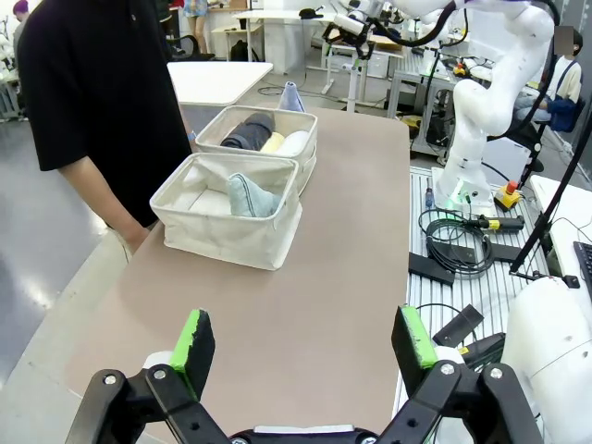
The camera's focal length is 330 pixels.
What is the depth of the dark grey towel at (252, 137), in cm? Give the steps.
Physical size ≈ 8.3 cm
Opposite edges: (239, 124), (262, 147)
Apparent size = √((262 − 239)² + (147 − 124)²) = 33 px
Depth = focal length × physical size ÷ apparent size = 330 × 8.3 ÷ 33 = 83.0 cm
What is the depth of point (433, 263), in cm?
87.0
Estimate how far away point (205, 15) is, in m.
3.81
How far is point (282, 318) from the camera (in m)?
0.60
